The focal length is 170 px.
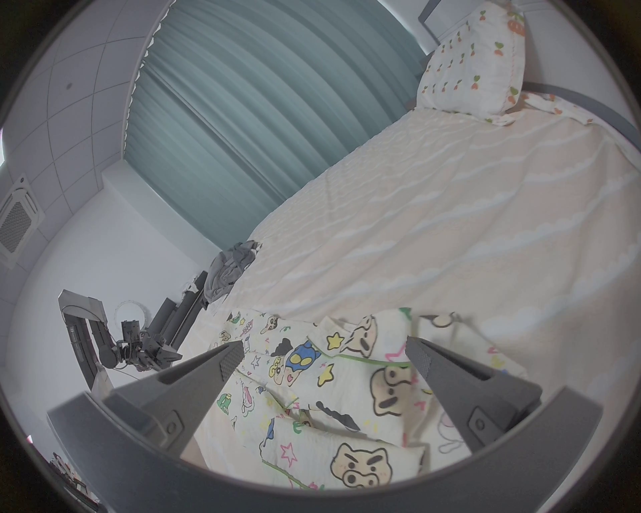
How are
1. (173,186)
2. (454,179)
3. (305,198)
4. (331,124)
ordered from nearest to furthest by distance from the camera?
1. (454,179)
2. (305,198)
3. (331,124)
4. (173,186)

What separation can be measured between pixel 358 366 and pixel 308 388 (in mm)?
58

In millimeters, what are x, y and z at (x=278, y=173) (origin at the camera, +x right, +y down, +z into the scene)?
(-390, -796, 1503)

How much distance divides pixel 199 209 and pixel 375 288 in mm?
2606

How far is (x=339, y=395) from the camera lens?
11.6 centimetres

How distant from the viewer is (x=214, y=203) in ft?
6.21

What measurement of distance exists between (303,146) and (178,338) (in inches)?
105.92

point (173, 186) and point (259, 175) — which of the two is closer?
point (259, 175)

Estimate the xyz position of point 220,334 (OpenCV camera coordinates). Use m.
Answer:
(-0.255, 0.196, 0.387)

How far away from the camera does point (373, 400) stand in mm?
98

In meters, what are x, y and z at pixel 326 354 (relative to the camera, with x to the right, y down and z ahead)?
(0.007, 0.102, 0.168)

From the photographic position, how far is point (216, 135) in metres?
1.26

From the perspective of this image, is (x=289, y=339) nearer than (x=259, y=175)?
Yes

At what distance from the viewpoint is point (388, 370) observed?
4.22 inches

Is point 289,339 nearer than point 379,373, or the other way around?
point 379,373

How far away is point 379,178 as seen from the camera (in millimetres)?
417

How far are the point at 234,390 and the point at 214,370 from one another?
28.8 centimetres

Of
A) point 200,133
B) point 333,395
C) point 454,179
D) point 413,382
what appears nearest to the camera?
point 413,382

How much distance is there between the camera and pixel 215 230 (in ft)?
7.49

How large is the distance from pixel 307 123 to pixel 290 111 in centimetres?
16.8

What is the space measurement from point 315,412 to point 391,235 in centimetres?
25.2

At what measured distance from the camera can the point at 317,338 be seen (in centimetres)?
19.5

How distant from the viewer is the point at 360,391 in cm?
10.8
